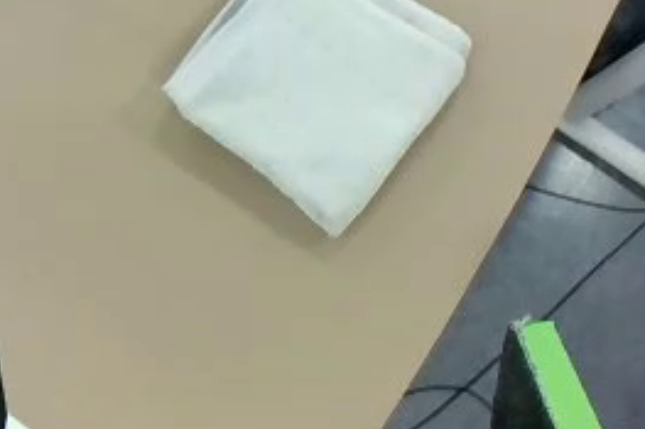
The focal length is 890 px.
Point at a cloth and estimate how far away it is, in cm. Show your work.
Location: (320, 69)
Edge pixels: (232, 0), (409, 143)
Size in the image = √((409 − 232)² + (143 − 0)²) = 228 px
True size ≈ 17.1 cm
Distance = focal length × true size ÷ size in the image = 890 × 17.1 ÷ 228 = 66.8 cm
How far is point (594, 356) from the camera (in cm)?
152.2
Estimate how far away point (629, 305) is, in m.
1.56
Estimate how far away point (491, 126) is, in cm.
69.1
